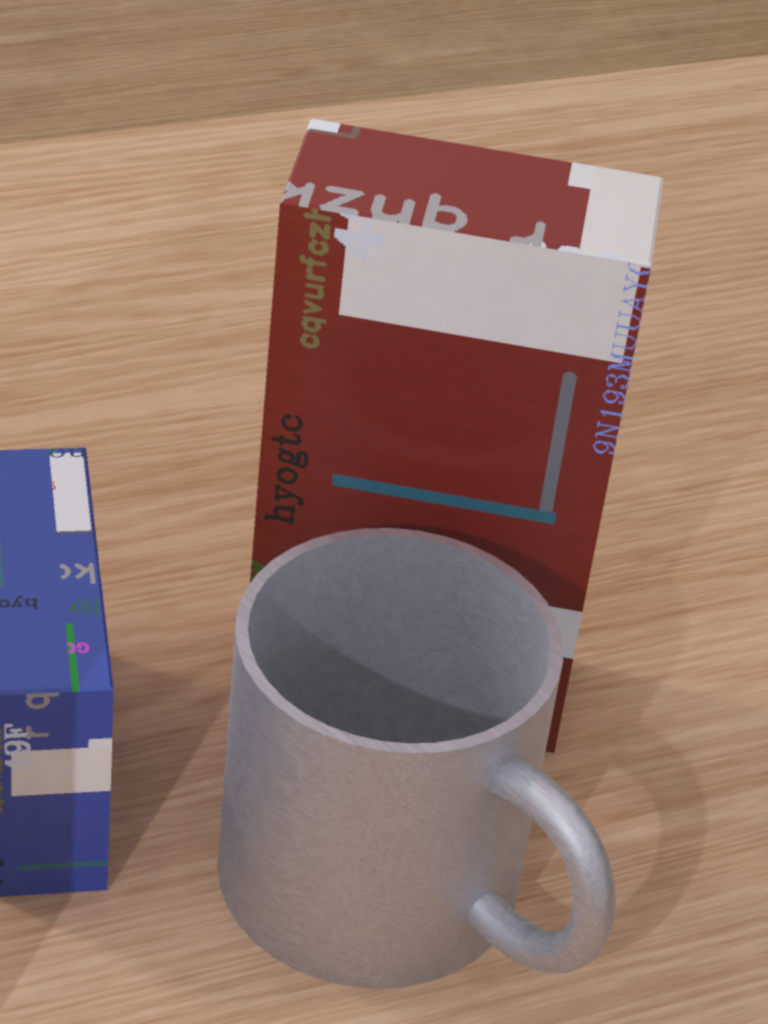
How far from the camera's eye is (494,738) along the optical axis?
21.39 inches

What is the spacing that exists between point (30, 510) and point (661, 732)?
0.189 meters

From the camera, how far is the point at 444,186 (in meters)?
0.571

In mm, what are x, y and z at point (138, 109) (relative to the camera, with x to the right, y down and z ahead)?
(-230, -377, 2244)

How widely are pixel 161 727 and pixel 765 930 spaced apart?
0.557 ft

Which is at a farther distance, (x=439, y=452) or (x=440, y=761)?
(x=439, y=452)

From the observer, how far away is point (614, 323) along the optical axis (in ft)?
1.858

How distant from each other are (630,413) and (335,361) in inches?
8.51

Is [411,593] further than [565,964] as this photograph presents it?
Yes

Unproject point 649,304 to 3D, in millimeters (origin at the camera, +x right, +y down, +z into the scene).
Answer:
(92, -72, 831)

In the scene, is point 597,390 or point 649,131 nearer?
point 597,390

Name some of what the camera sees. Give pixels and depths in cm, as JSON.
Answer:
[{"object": "mug", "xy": [394, 818], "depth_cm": 55.1}]

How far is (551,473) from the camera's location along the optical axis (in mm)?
597

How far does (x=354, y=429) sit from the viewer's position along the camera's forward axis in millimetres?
599

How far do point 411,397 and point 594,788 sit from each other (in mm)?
129

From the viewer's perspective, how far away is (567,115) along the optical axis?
92.6 cm

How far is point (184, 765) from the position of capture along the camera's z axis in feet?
2.105

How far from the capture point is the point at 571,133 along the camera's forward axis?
3.005 ft
